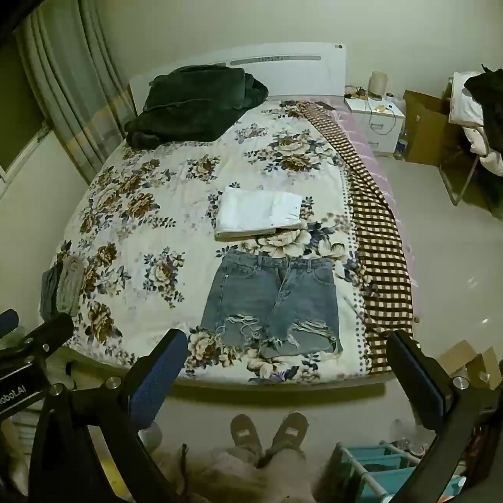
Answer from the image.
Would the brown cardboard box at 433,135 be on the right or left hand side of a person facing the camera head-on? left
Is the right half of the image free of the brown cardboard box at 433,135? no
